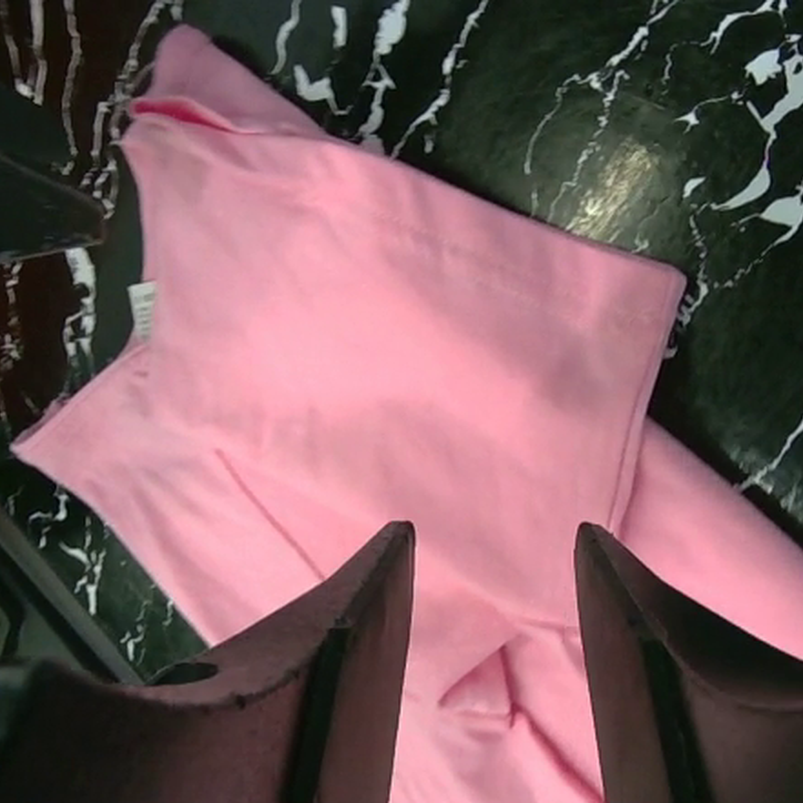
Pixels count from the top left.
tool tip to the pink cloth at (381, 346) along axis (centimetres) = 8
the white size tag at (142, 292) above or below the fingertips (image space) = above
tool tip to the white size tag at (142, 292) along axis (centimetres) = 15
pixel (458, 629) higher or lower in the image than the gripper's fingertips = lower
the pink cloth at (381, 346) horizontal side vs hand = left
